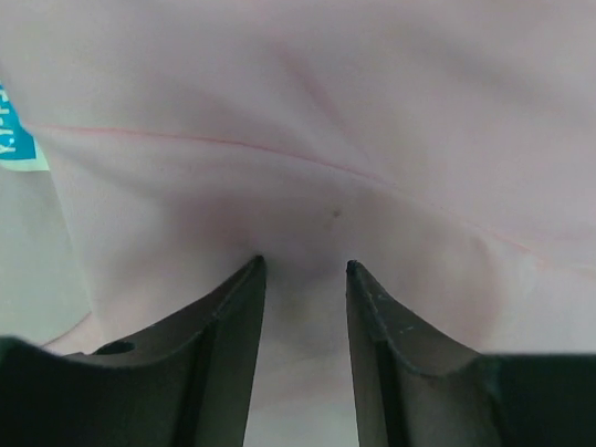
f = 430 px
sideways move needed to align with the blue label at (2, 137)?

Left: 83 mm

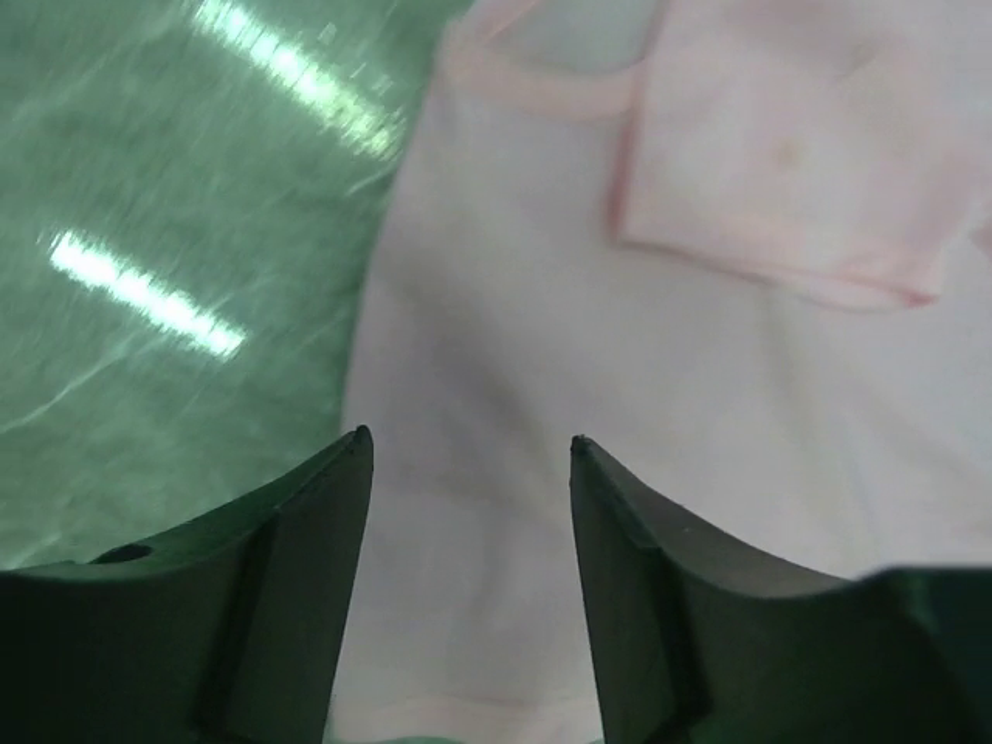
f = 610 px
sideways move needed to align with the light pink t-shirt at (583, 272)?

Right: 37 mm

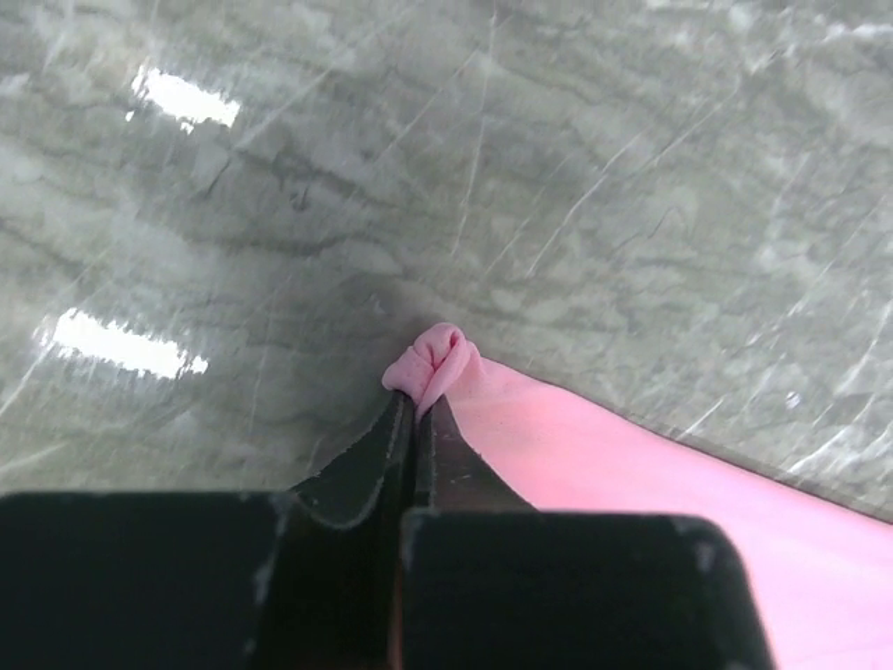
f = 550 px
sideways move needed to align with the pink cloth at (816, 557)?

Right: 161 mm

